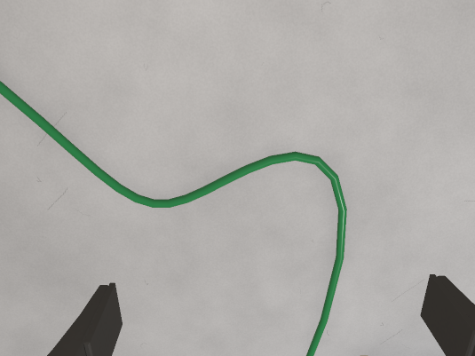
Relative to the jaws, the side-to-side position of the point at x=74, y=13 is 6.9 centimeters left.
For a straight-on approach to the point at x=286, y=2, shift the end effector 1.1 centimeters right and 7.1 centimeters up.
Judging by the wrist camera, the tool tip reaches alignment with the point at x=74, y=13 by moving up.
To face the point at x=262, y=4 head-on, the arm should shift in its camera frame up.
